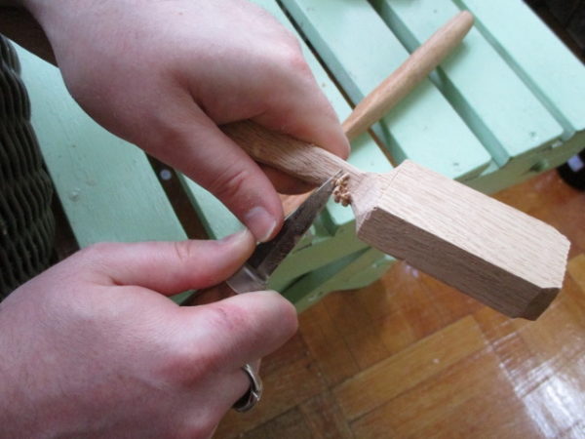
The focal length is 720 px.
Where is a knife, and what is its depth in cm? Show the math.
Pixel: (269, 251)
Edge pixels: (185, 305), (339, 177)
Size in pixels = √((339 - 185)² + (305 - 177)²) = 200 px
Physical size ≈ 9.1 cm
Distance from the camera = focal length × physical size / size in pixels = 720 × 9.1 / 200 = 32.8 cm
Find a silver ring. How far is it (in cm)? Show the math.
Pixel: (251, 391)
Edge pixels: (245, 411), (253, 368)
Size in pixels = √((253 - 245)² + (411 - 368)²) = 44 px
Physical size ≈ 1.9 cm
Distance from the camera = focal length × physical size / size in pixels = 720 × 1.9 / 44 = 31.1 cm
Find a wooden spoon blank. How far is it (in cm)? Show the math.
Pixel: (434, 224)
Edge pixels: (223, 128), (560, 286)
Size in pixels = √((560 - 223)² + (286 - 128)²) = 372 px
Physical size ≈ 14.6 cm
Distance from the camera = focal length × physical size / size in pixels = 720 × 14.6 / 372 = 28.3 cm
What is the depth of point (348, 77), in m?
0.42
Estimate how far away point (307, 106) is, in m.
0.32
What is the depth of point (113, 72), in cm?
30.4
